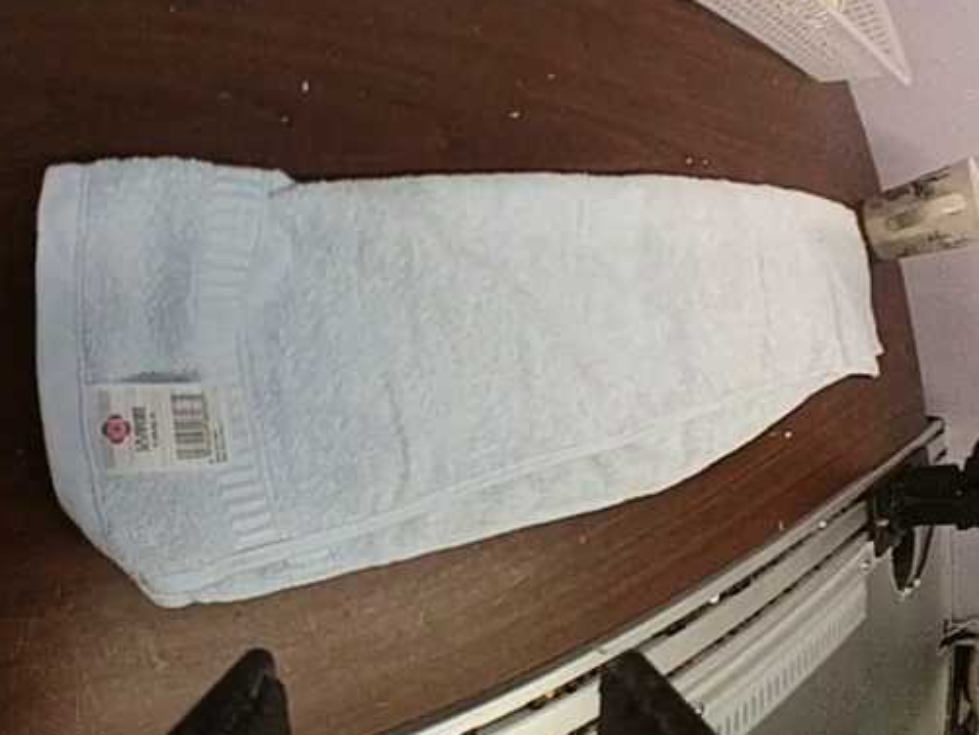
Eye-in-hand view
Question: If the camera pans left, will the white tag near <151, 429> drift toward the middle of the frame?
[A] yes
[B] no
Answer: [A]

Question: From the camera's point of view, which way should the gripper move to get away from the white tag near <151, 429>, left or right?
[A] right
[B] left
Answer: [A]

